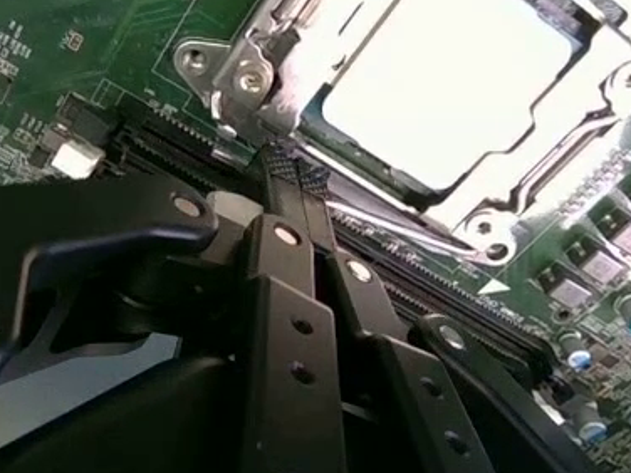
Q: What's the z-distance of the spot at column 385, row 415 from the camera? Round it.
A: 9 cm
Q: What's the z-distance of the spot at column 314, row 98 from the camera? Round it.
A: 15 cm
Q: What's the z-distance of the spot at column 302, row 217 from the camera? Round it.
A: 13 cm
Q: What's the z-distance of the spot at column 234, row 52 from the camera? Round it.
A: 14 cm
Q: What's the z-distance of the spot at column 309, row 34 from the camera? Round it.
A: 14 cm
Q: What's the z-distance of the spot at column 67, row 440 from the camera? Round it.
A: 7 cm
